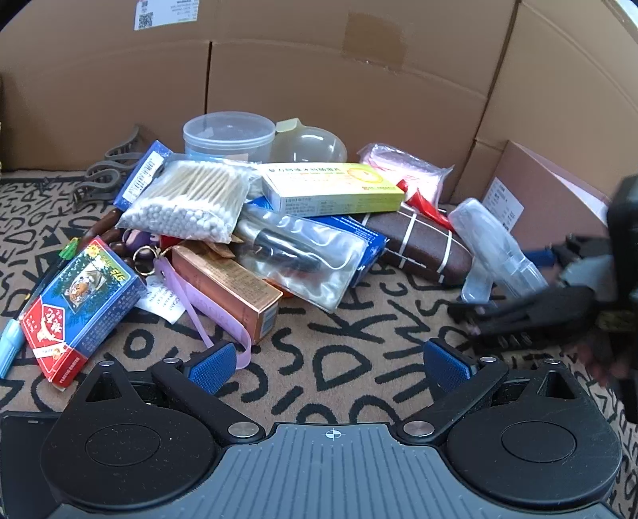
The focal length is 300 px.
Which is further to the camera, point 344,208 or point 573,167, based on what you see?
point 573,167

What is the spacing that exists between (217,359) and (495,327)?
7.25 inches

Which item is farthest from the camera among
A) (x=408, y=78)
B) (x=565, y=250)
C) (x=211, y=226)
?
(x=408, y=78)

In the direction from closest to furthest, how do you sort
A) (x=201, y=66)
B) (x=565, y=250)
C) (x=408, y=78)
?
(x=565, y=250)
(x=201, y=66)
(x=408, y=78)

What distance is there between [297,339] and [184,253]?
0.310 feet

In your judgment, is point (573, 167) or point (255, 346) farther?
point (573, 167)

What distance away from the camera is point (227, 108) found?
288 mm

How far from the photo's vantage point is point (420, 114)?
314mm

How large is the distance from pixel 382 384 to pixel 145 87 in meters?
0.388

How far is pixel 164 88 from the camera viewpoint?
0.837 feet

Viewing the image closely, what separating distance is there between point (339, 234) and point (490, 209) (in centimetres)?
28.8

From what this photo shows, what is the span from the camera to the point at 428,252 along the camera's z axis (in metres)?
0.253

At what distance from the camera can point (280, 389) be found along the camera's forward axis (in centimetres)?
16.2

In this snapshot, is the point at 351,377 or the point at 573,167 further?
the point at 573,167

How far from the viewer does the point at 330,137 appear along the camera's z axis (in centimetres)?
29.4

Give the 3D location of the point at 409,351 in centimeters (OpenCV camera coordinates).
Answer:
(5.7, 5.9, 20.4)

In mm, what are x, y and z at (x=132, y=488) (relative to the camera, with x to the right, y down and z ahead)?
(-36, 39, 34)

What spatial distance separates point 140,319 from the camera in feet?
0.556

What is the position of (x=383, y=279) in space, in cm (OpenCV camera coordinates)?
(4.6, 0.8, 26.0)

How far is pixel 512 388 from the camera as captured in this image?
78mm

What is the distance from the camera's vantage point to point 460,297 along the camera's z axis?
10.07 inches

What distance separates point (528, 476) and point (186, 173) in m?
0.240

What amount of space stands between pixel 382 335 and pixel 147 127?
1.149 ft
